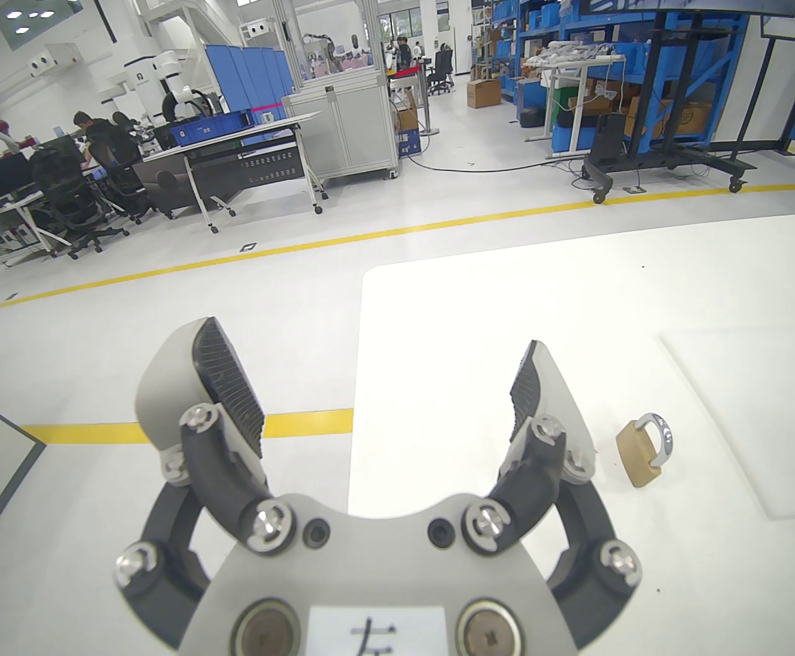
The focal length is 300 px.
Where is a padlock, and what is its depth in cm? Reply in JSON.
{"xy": [643, 451], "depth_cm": 22.4}
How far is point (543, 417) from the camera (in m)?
0.086
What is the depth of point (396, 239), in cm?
196.9
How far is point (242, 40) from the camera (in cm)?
405.8
